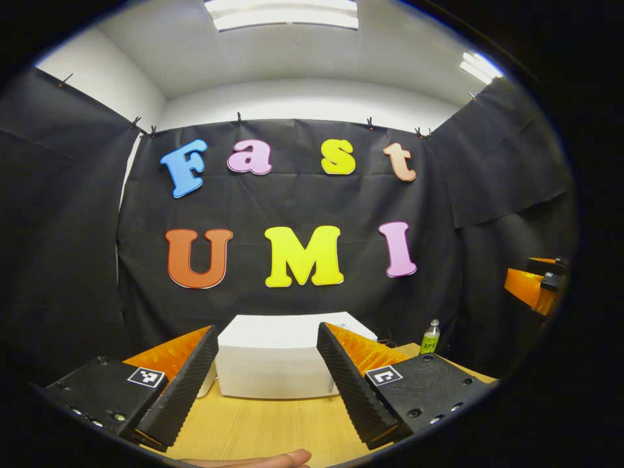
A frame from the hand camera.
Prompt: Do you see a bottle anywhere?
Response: Yep

